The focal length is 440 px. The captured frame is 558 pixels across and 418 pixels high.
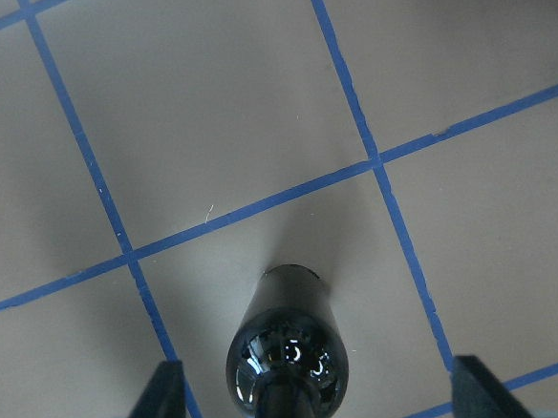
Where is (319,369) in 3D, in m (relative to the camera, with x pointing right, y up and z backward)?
(0.022, -0.088, -0.244)

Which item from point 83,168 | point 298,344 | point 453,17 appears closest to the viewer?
point 298,344

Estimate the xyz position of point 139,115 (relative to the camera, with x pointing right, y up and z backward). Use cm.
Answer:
(-12.5, 8.4, -39.9)

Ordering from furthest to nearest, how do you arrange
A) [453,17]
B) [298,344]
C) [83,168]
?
[83,168]
[453,17]
[298,344]

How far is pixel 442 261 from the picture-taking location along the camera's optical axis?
39.8cm

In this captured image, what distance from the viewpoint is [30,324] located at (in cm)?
42.4

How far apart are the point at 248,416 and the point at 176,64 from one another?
29.3 centimetres

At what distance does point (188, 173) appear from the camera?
402 mm

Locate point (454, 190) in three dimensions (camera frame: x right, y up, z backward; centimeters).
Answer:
(15.6, 1.7, -39.1)

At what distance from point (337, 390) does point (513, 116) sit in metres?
0.285

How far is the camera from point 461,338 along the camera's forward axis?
0.404m

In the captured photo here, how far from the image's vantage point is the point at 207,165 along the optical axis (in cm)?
40.0

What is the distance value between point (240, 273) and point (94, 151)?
17.4cm

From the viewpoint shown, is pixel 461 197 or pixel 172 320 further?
pixel 172 320

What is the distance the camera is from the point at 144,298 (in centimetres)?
41.6

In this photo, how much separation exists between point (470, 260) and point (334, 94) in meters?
0.192

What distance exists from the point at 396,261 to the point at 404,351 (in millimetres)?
86

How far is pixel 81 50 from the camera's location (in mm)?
395

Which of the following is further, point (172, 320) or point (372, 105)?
point (172, 320)

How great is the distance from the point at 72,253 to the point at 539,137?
0.435 metres

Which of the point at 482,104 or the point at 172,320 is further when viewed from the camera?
the point at 172,320

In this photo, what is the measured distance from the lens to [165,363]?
0.142m

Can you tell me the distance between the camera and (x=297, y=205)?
40.0 cm
